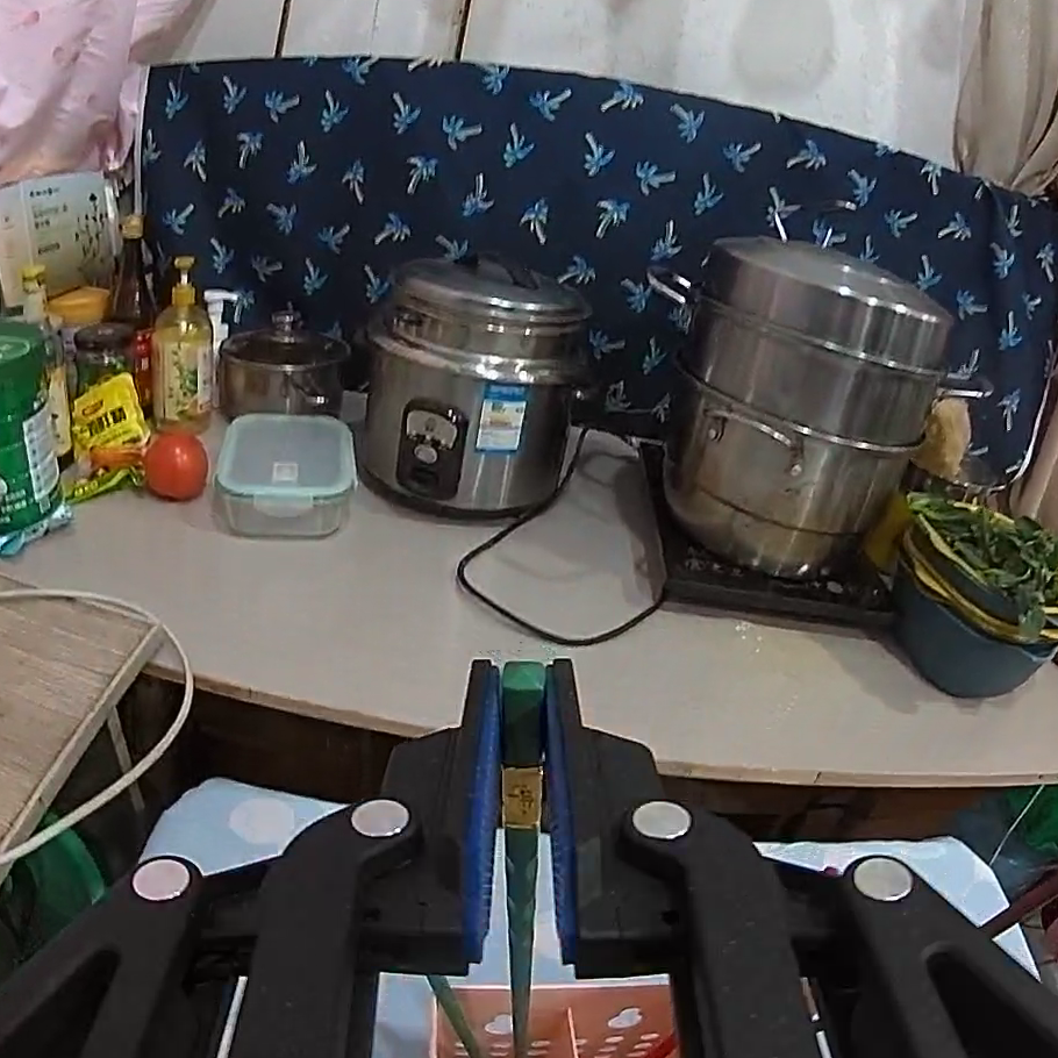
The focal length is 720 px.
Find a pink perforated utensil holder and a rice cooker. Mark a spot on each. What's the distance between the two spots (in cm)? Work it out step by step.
Pink perforated utensil holder: pixel (587, 1031), depth ≈ 27.2 cm
Rice cooker: pixel (477, 344), depth ≈ 72.3 cm
Gap across the image ≈ 41.9 cm
Depth gap = 72.3 - 27.2 = 45.1 cm
Total distance = sqrt(gap across the image^2 + depth gap^2) = sqrt(41.9^2 + 45.1^2) = 61.6 cm
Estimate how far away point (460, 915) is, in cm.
6.7
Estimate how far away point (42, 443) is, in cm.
58.9
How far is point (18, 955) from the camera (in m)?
0.430
